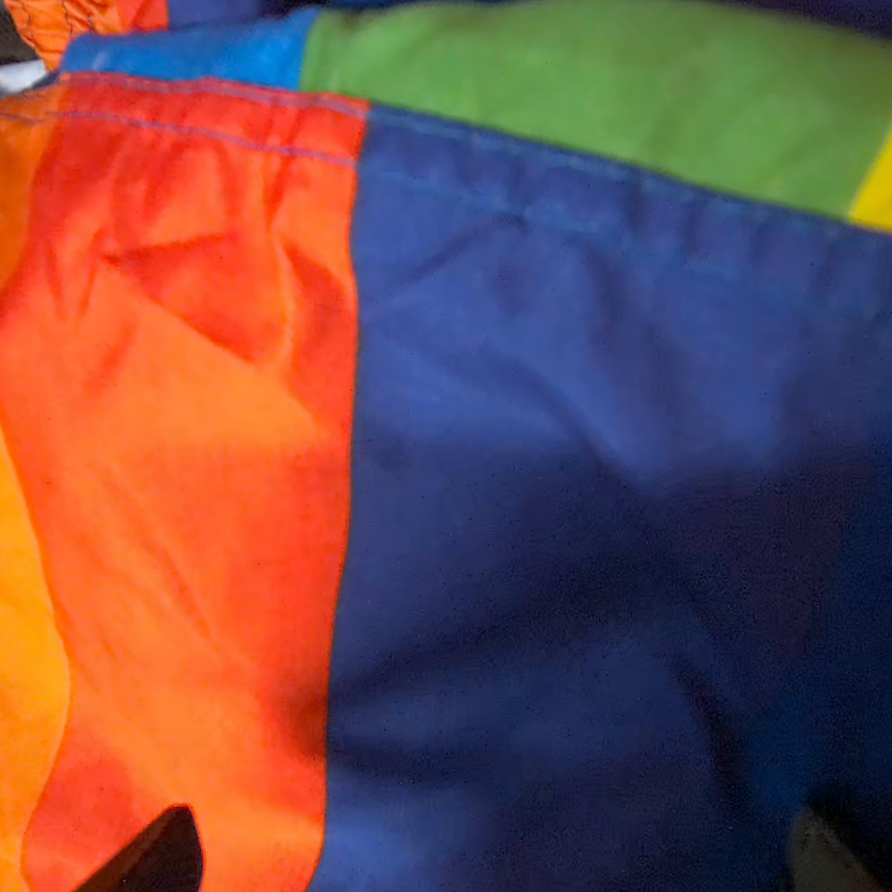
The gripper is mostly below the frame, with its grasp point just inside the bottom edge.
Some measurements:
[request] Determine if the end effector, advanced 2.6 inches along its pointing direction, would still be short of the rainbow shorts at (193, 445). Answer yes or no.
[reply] No
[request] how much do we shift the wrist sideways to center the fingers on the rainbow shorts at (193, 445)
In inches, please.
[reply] 2 left
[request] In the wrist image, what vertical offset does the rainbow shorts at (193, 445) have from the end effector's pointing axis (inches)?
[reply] 2 up
